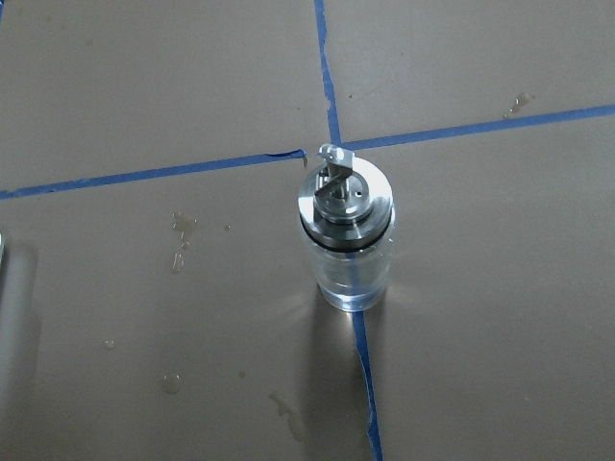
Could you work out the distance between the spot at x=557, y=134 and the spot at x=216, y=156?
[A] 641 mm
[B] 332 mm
B
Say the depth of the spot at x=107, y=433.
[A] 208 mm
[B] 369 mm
B
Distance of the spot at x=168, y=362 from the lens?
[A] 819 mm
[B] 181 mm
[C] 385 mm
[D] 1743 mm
C
